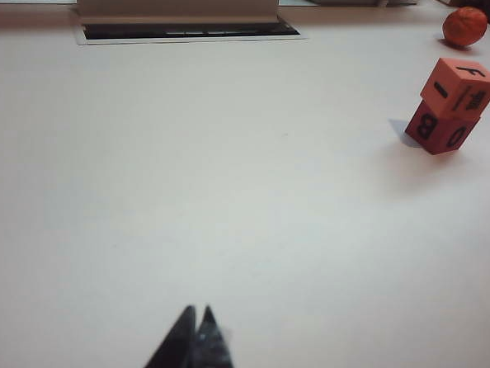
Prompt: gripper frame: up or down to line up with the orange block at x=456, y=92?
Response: Down

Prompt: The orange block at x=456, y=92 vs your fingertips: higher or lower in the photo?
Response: Higher

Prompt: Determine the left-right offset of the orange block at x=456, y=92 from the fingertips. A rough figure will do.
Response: Right by 25cm

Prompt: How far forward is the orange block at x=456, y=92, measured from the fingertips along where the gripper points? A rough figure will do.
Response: About 34cm

